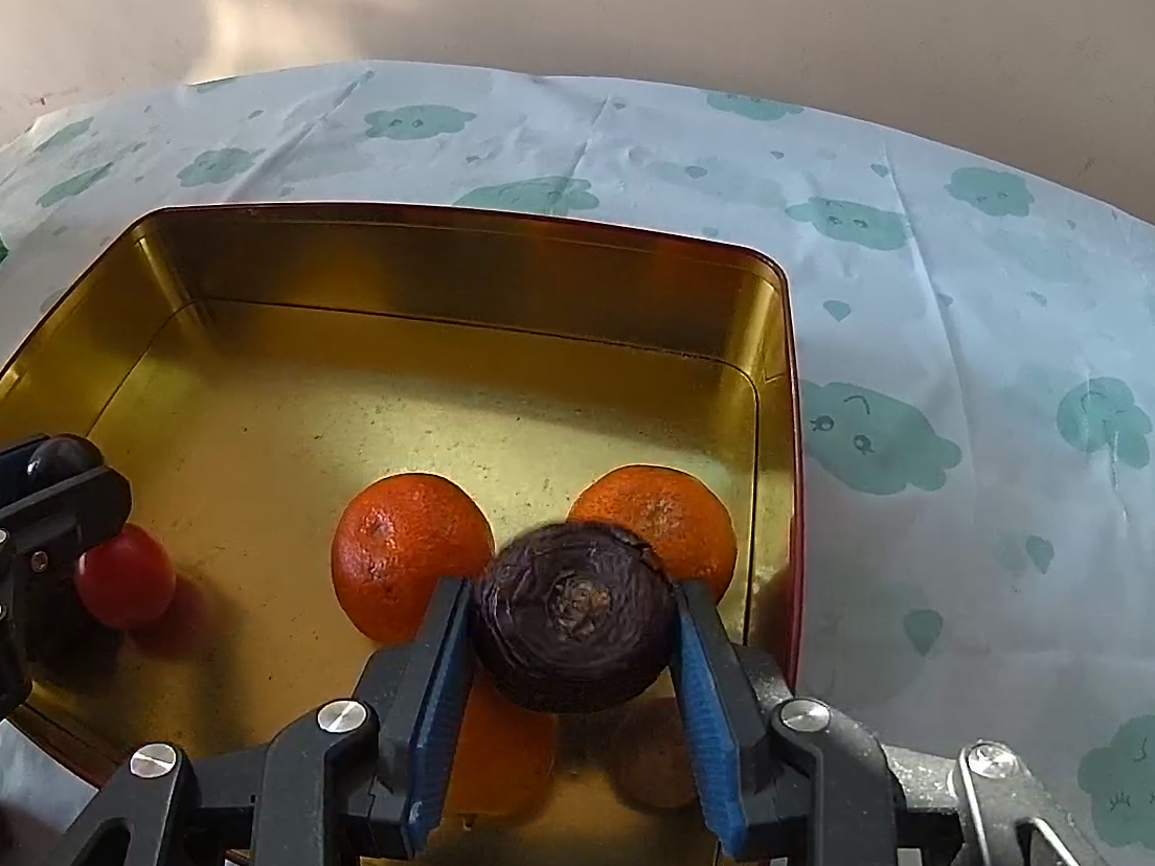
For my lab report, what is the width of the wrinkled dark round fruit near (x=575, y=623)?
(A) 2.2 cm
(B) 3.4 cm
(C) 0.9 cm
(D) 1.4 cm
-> B
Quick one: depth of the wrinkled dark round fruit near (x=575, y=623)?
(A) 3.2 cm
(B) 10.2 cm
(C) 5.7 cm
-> B
